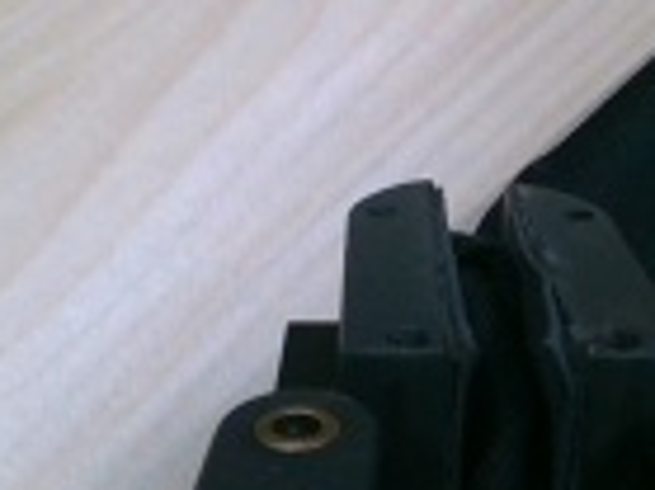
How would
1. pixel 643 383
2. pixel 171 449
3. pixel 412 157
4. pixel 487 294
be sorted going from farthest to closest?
1. pixel 412 157
2. pixel 171 449
3. pixel 487 294
4. pixel 643 383

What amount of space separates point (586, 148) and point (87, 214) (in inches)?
3.58

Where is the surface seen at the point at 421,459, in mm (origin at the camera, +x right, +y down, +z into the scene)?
(8, 17, 82)

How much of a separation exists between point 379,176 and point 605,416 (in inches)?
4.31

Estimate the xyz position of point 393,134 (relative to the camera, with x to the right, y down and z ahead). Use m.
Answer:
(0.013, -0.021, 0.190)

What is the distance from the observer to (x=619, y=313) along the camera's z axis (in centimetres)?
8.5

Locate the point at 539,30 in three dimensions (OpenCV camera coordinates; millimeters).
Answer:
(43, -43, 203)

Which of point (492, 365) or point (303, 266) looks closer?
point (492, 365)

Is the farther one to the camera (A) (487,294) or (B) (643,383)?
(A) (487,294)

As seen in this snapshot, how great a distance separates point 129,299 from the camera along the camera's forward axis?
173 mm

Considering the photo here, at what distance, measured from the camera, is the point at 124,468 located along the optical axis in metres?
0.159

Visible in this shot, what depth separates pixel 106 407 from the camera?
164 millimetres

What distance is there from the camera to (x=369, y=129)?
19.0cm

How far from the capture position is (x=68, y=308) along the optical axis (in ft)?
0.564

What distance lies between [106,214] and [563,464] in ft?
0.385

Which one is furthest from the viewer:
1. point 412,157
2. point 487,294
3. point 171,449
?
point 412,157

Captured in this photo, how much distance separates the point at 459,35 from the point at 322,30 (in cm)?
2.7

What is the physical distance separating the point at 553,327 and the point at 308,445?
2.5 cm

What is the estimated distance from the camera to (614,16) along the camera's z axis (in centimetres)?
20.5

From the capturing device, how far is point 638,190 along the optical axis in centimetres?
18.2

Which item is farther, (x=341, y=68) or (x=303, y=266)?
(x=341, y=68)

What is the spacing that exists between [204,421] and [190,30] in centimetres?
8.1

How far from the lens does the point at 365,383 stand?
8.2 centimetres
